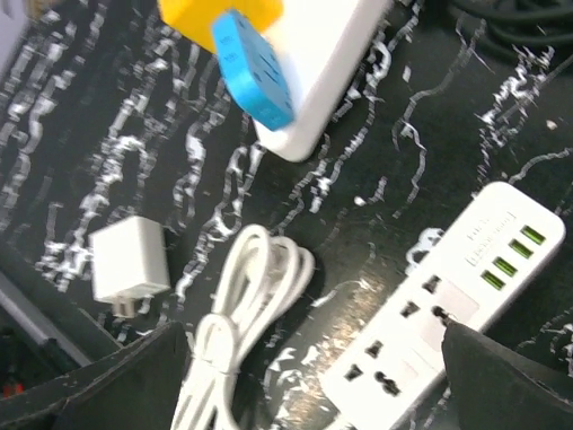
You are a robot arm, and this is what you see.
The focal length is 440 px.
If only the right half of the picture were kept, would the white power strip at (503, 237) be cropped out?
no

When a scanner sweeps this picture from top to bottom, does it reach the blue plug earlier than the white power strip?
yes

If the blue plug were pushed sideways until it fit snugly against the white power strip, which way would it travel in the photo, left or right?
right

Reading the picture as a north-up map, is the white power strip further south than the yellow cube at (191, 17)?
yes

